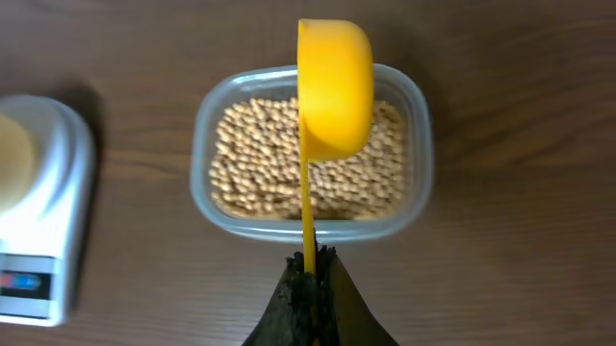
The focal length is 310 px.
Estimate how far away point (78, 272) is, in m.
0.298
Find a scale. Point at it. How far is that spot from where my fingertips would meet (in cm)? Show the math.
Where the fingertips would meet: at (304, 285), depth ≈ 9.5 cm
Scale: at (43, 219), depth ≈ 29.1 cm
Ahead = object depth − fingertip depth = 29.1 − 9.5 = 19.6 cm
Right of the fingertips ≈ -24.6 cm
Down from the fingertips ≈ 1.1 cm
Total distance = √(ahead² + right² + down²) = √(19.6² + (-24.6)² + 1.1²) = 31.5 cm
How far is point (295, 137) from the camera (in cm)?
24.0
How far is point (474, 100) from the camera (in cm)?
26.8
